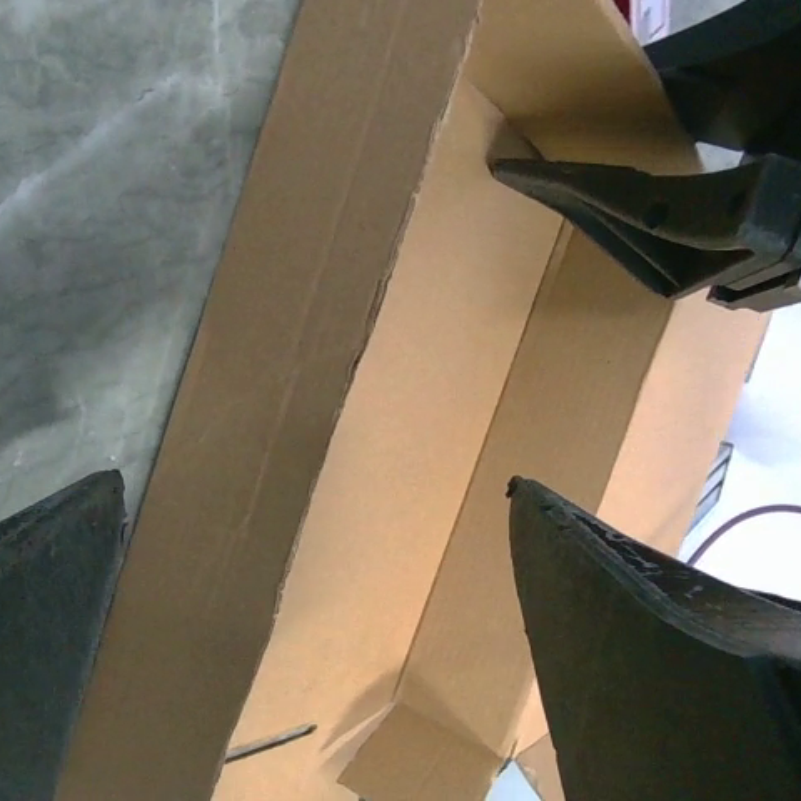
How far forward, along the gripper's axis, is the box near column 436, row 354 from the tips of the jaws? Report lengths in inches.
around 4.4 in
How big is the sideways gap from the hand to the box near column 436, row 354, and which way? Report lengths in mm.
right 41 mm
